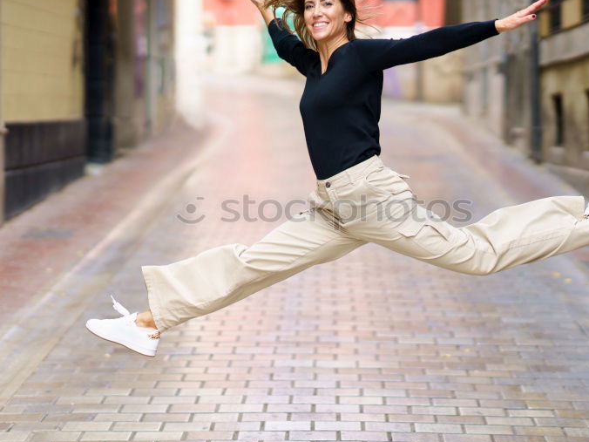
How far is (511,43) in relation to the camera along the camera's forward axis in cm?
2287

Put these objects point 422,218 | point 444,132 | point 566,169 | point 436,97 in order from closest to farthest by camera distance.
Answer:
point 422,218, point 566,169, point 444,132, point 436,97

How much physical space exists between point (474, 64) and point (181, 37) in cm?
1872

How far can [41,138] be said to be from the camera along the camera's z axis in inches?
613

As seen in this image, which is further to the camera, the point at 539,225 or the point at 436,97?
the point at 436,97

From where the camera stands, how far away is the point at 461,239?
5.15 metres

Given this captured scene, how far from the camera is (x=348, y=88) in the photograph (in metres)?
5.06

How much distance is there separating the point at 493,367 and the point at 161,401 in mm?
2248

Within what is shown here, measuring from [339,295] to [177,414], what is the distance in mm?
3745

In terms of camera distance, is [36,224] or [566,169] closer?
[36,224]

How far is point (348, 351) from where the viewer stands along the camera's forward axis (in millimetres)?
8015

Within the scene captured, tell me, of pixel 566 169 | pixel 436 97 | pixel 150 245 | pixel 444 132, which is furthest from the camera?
pixel 436 97

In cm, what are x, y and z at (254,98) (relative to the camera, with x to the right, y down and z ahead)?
(-117, -362, 3355)

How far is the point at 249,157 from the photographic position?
66.8ft

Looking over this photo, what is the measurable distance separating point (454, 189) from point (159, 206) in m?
4.30

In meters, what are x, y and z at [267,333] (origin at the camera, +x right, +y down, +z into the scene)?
(-0.21, 0.84, 8.58)

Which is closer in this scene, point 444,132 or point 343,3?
point 343,3

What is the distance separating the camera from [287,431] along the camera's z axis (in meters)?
6.19

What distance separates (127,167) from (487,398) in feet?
43.2

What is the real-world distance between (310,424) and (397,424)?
482mm

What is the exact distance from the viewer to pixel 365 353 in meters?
7.96

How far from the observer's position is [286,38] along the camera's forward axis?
5575 mm

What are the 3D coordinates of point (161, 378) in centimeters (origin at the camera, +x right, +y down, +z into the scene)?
(-84, 100, 727)
